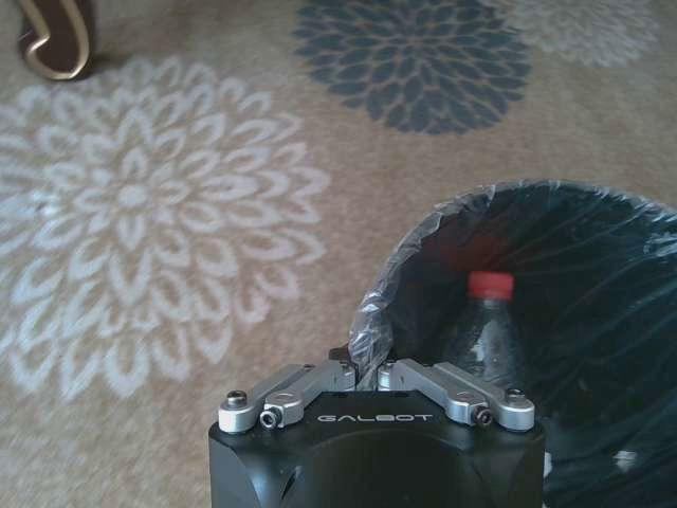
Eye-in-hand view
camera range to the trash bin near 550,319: 10 inches
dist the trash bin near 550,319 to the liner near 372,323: 6 inches
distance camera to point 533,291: 10 inches
